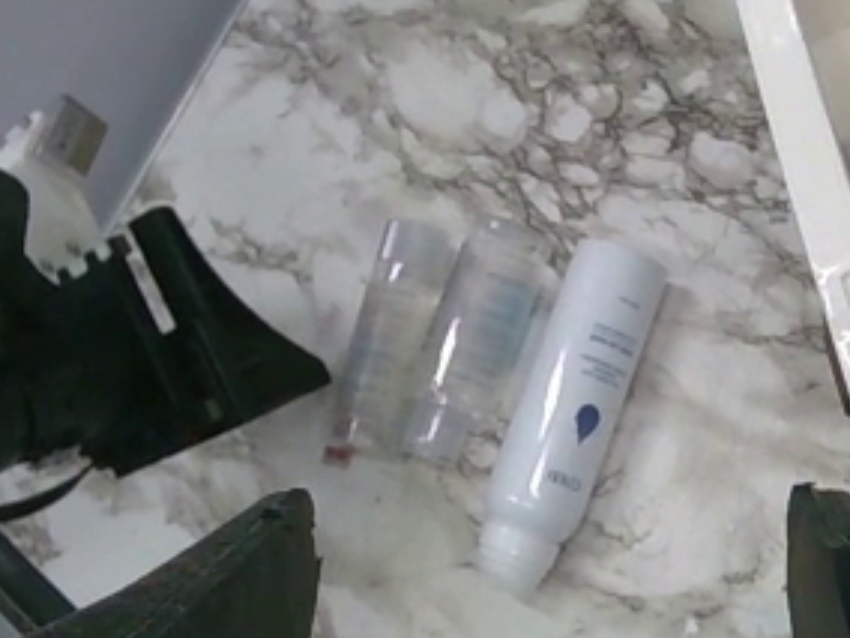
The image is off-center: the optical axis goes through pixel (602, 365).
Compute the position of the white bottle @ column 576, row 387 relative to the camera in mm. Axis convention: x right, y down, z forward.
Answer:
(-11, 10, 501)
